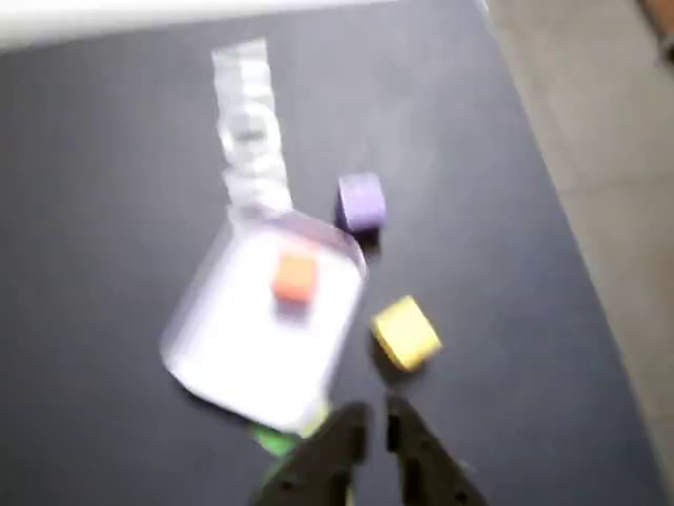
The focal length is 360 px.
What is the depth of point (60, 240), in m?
0.210
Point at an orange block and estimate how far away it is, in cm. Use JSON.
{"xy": [298, 269], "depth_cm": 20.9}
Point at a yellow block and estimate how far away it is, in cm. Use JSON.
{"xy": [408, 337], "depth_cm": 20.2}
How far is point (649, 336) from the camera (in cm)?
86.4
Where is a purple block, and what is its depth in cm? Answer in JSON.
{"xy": [361, 195], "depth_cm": 22.8}
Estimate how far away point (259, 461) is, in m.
0.195
